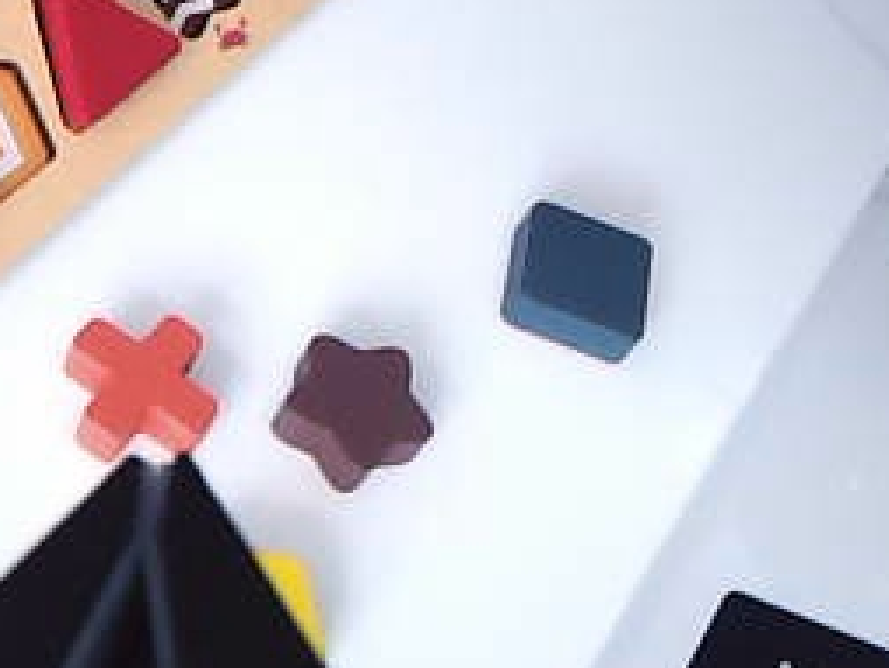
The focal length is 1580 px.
Query: What gripper opening do I need for the navy cube @ <575, 288>? Answer in a sentence.
Result: That'd be about 36 millimetres.
Query: What depth does the camera see the navy cube @ <575, 288> at? Tell me briefly.
Result: Maybe 396 millimetres.
